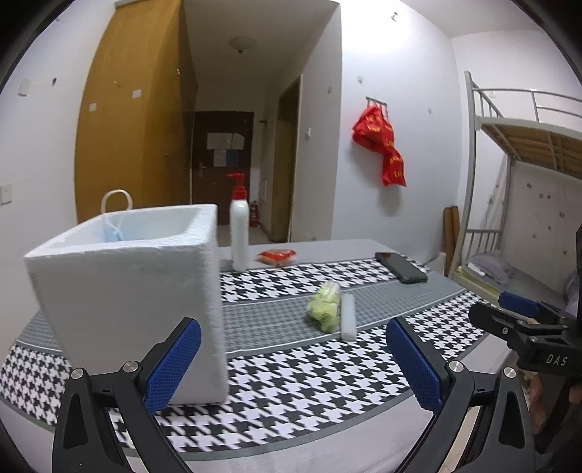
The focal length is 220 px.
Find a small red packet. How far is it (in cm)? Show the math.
Pixel: (278, 255)
Edge pixels: (257, 257), (294, 257)
Span in the image = 294 − 257 = 37 px
Real span ≈ 8.8 cm
Depth = focal length × real span / span in the image = 220 × 8.8 / 37 = 52.3 cm
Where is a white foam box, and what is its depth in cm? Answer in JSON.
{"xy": [130, 291], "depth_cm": 11.6}
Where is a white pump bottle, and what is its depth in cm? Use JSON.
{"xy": [239, 232], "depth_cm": 43.3}
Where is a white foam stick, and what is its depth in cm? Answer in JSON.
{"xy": [348, 316], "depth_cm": 31.7}
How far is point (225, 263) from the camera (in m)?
0.502
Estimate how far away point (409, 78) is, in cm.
130.7
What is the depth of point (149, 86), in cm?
90.9
